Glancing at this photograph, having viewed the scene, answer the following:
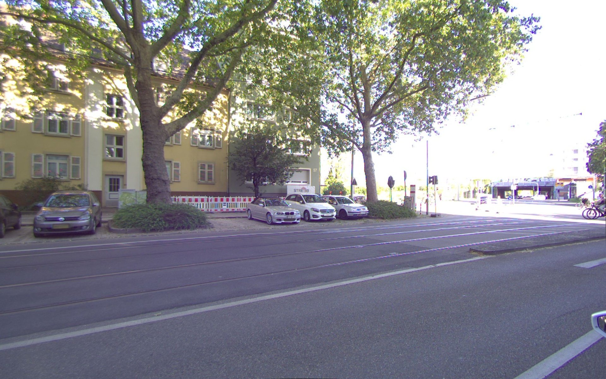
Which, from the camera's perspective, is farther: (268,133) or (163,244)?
(268,133)

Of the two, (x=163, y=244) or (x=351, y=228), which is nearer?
(x=163, y=244)

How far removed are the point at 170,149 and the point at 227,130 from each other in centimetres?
512

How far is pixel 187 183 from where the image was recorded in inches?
1033

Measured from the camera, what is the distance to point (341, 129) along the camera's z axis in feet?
63.6

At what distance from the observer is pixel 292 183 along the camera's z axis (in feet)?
98.6

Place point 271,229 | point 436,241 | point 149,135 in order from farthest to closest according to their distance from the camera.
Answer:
point 149,135 > point 271,229 > point 436,241

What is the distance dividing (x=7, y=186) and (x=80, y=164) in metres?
4.13

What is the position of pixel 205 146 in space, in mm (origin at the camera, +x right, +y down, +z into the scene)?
(-8625, -3822, 26974)

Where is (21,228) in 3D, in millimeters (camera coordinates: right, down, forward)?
(-11323, 1408, 12393)

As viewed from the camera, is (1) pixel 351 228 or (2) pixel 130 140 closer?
(1) pixel 351 228

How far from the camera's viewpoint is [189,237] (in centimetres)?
978

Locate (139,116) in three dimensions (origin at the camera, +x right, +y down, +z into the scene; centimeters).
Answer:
(-741, -325, 1391)

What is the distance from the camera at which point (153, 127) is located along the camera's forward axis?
46.2ft

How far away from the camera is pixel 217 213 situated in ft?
62.9

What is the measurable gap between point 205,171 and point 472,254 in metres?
23.6

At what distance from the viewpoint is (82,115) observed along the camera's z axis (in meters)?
22.2

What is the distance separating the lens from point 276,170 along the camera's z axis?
995 inches

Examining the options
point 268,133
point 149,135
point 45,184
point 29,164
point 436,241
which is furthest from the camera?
point 268,133

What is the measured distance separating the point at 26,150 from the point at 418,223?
81.6ft

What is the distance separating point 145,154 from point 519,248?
14314 mm

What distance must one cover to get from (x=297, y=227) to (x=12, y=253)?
29.7 ft

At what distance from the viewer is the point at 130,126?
935 inches
